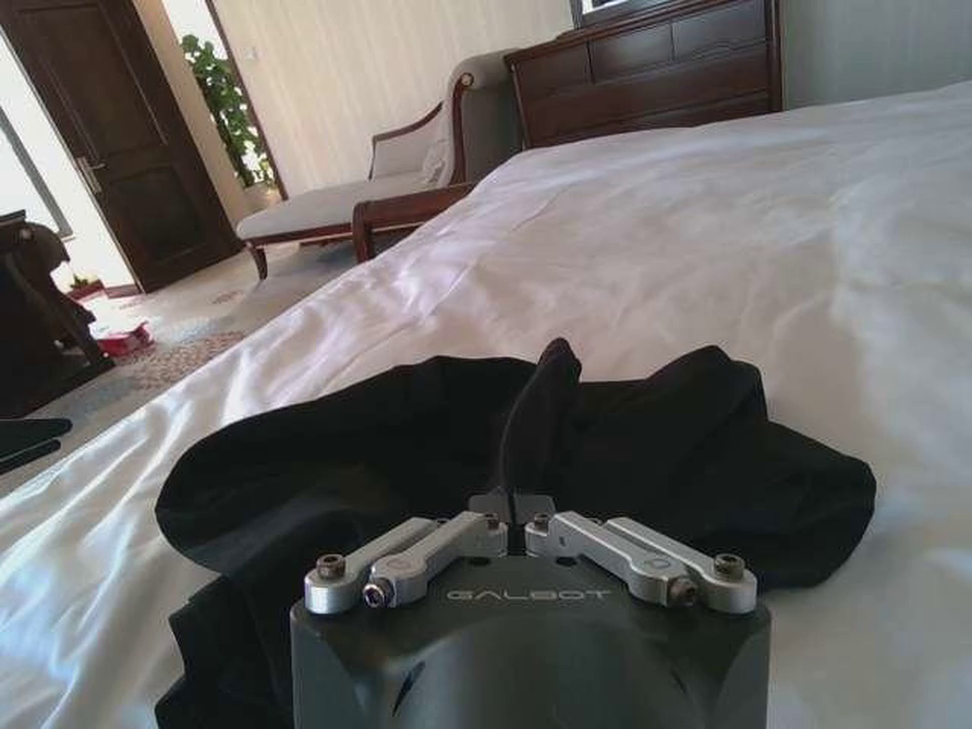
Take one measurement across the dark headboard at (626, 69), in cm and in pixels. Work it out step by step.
Real size ≈ 112.3 cm
Edges: (515, 85), (780, 49)
Size in the image = √((780 - 515)² + (85 - 49)²) = 267 px
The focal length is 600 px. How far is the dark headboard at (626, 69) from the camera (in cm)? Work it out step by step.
Distance from the camera = focal length · real size / size in the image = 600 · 112.3 / 267 = 252.4 cm
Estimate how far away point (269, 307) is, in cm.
319.3
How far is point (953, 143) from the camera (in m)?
0.663
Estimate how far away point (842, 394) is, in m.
0.355
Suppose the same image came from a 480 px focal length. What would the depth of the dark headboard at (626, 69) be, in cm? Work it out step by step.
Distance from the camera = focal length · real size / size in the image = 480 · 112.3 / 267 = 201.9 cm
